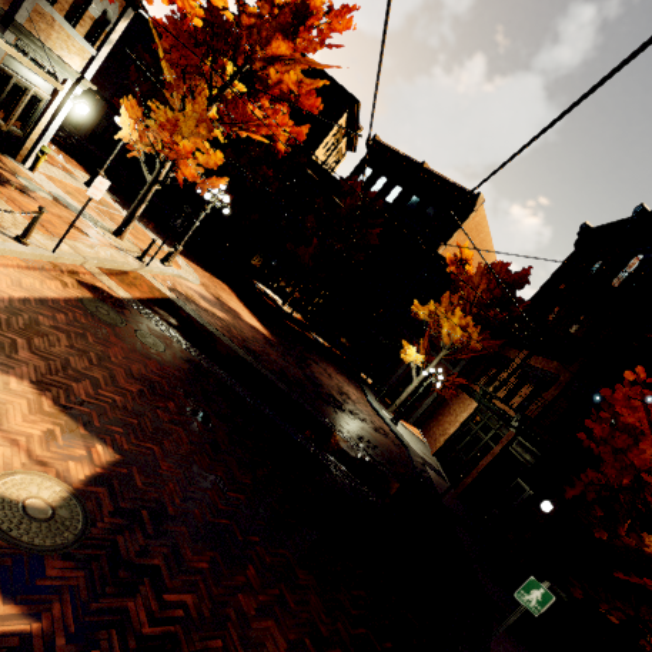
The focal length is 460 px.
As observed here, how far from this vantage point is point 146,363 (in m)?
8.90

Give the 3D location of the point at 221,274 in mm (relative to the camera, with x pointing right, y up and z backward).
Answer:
(-6011, 2812, -26432)

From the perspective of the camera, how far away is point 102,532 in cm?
455

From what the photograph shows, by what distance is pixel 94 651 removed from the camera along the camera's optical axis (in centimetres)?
346

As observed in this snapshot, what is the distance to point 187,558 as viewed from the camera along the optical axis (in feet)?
16.6

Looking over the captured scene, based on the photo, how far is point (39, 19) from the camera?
12.5 m

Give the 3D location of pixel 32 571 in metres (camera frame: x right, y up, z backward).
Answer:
(-2.50, -2.10, -3.69)

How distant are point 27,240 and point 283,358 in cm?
1045

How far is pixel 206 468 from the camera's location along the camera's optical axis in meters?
7.05

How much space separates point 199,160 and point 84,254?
525 centimetres

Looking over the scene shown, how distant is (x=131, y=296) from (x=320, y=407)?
23.5 ft

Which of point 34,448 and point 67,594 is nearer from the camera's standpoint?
point 67,594

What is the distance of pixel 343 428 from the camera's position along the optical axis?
50.3ft

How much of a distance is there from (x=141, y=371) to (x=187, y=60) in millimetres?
9425

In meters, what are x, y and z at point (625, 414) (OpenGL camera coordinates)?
(3.73, -1.13, -5.68)

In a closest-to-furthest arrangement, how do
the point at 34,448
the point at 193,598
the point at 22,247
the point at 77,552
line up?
1. the point at 77,552
2. the point at 193,598
3. the point at 34,448
4. the point at 22,247

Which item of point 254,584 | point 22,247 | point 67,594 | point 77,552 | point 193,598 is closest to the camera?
point 67,594

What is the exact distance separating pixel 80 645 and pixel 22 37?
14615 millimetres

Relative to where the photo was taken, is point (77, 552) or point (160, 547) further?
point (160, 547)

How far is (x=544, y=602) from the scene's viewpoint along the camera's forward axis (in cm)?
619

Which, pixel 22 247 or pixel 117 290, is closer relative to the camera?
pixel 22 247

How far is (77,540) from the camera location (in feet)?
14.0

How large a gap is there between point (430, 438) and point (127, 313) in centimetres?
1924
